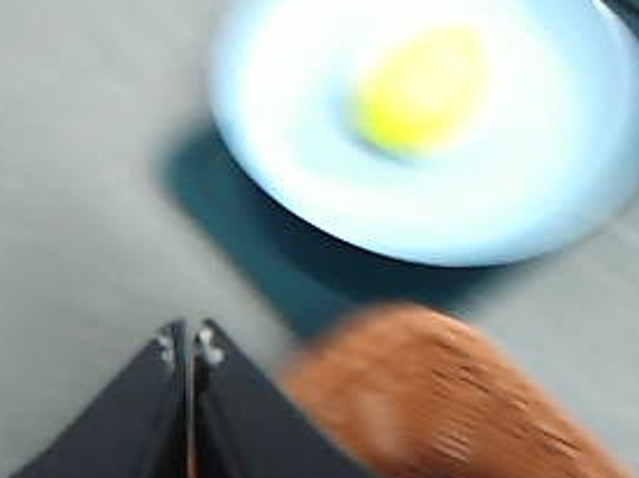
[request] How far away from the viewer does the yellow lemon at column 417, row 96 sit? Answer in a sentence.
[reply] The yellow lemon at column 417, row 96 sits about 48.4 cm away.
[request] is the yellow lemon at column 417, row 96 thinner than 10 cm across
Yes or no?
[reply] Yes
